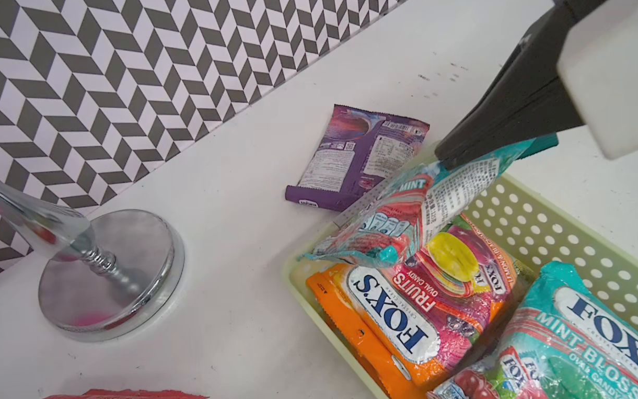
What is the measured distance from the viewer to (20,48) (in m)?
0.401

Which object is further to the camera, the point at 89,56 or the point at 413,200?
the point at 89,56

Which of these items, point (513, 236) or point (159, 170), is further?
point (159, 170)

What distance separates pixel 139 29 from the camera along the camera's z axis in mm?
461

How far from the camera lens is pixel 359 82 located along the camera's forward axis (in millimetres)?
580

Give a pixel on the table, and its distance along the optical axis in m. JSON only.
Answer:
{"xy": [255, 384], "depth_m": 0.325}

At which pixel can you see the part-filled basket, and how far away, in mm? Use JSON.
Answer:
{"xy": [580, 248], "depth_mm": 275}

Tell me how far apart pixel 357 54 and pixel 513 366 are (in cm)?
53.3

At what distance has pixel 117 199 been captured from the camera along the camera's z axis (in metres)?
0.524

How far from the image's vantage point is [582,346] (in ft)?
0.726

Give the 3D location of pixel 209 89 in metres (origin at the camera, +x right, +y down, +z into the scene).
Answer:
(-0.154, -0.144, 0.550)

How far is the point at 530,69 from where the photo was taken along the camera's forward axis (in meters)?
0.157

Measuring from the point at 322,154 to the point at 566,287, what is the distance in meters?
0.318

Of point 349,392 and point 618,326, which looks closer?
point 618,326

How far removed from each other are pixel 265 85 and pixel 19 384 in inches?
19.13

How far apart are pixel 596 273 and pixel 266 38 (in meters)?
0.517

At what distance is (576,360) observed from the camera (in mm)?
217

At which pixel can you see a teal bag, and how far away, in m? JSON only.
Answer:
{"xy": [406, 210], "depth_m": 0.195}

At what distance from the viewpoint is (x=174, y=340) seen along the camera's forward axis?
14.56 inches

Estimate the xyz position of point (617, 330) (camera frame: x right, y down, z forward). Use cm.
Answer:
(21.8, 8.8, 22.9)
